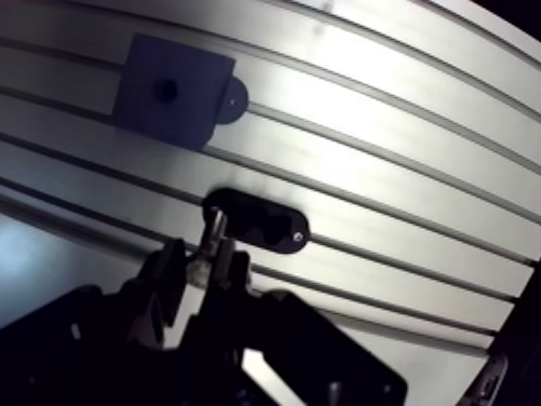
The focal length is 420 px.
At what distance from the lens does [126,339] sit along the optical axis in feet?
0.331

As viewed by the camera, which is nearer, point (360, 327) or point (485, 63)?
point (485, 63)

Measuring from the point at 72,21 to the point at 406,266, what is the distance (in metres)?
0.418

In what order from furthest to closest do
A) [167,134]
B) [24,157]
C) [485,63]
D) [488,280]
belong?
[488,280], [24,157], [485,63], [167,134]

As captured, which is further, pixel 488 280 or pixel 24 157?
pixel 488 280

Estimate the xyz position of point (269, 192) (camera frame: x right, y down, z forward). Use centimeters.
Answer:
(-0.1, -1.0, 38.9)

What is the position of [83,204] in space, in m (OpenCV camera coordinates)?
(-0.192, 0.001, 0.396)

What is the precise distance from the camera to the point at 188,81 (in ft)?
0.952

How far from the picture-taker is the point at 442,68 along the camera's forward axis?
1.164 ft

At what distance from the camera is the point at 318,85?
35.6 centimetres

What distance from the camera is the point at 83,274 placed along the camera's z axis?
40.6 centimetres

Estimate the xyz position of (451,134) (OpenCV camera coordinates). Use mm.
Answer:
(173, -66, 365)

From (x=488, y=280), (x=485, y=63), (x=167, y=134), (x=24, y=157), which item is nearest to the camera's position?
(x=167, y=134)

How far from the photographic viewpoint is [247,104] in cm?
35.4

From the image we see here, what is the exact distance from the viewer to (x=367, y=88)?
36.2 cm

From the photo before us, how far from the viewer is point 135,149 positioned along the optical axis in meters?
0.378

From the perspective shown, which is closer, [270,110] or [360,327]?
[270,110]

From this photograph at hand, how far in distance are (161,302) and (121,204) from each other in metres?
0.280

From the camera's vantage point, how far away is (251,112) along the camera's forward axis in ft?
1.199

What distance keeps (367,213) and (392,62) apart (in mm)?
145

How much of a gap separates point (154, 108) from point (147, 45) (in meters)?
0.048

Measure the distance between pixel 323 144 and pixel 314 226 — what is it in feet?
0.262

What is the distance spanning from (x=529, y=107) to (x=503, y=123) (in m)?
0.037
